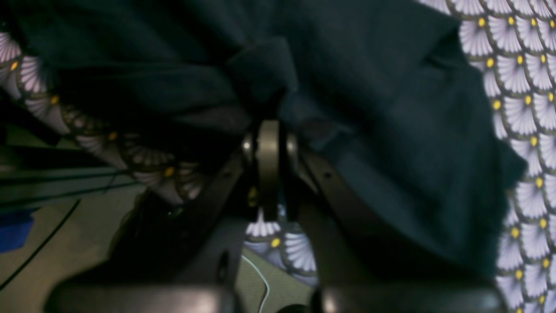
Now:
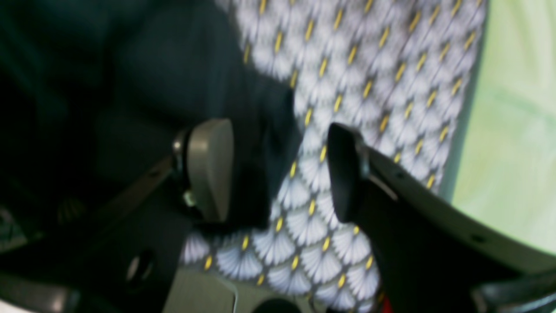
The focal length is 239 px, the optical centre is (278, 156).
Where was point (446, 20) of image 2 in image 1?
out of view
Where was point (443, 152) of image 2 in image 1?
out of view
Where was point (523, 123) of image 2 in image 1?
out of view
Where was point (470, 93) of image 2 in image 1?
out of view
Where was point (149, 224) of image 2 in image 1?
on the gripper
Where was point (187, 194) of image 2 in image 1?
on the gripper
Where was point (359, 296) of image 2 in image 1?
out of view
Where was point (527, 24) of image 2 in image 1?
out of view
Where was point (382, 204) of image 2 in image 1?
on the gripper
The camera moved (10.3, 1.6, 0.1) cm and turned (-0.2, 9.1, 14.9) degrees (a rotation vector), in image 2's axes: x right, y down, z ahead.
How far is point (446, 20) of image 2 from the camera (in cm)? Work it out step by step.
Match in image 1: out of view, so can't triangulate
Depth ≈ 20.7 cm
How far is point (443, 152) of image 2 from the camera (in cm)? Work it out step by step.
Match in image 1: out of view, so can't triangulate
Depth ≈ 20.0 cm
